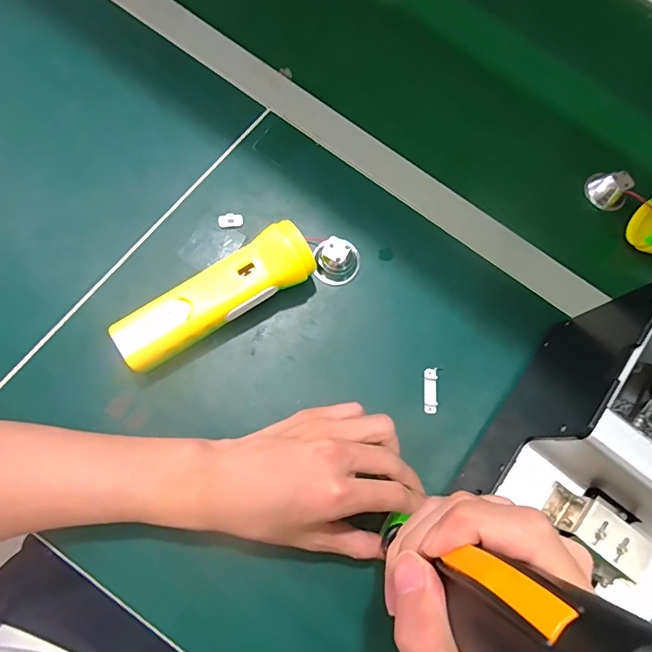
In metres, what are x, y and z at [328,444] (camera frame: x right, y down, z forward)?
(0.001, 0.078, 0.306)

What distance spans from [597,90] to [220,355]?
41.15 inches

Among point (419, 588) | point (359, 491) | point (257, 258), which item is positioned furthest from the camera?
point (257, 258)

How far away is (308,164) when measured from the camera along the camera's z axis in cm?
44.2

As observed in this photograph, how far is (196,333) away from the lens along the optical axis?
35.7cm

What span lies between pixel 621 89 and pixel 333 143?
2.775 feet

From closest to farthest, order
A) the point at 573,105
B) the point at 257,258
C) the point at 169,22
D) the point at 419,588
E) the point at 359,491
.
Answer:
the point at 419,588
the point at 359,491
the point at 257,258
the point at 169,22
the point at 573,105

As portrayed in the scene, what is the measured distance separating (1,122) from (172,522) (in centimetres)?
41.6

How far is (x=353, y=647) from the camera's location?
33.9 centimetres

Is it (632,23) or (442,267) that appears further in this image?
(632,23)

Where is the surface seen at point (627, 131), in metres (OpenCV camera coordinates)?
(0.653, -0.423, 0.980)

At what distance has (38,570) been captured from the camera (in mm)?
441

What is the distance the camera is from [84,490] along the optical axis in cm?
29.8

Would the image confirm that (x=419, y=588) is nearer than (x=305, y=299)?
Yes

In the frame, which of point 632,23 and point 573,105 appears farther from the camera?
point 573,105

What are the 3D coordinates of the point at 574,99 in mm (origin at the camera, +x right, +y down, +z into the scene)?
(559, -512, 1021)

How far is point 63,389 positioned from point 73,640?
0.230 metres

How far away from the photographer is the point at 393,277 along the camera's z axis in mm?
418

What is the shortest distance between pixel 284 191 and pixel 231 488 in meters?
0.267

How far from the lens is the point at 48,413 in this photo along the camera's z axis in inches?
14.35

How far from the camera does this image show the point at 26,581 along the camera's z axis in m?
0.434

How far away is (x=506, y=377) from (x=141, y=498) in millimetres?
300

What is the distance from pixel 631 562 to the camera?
27.2cm
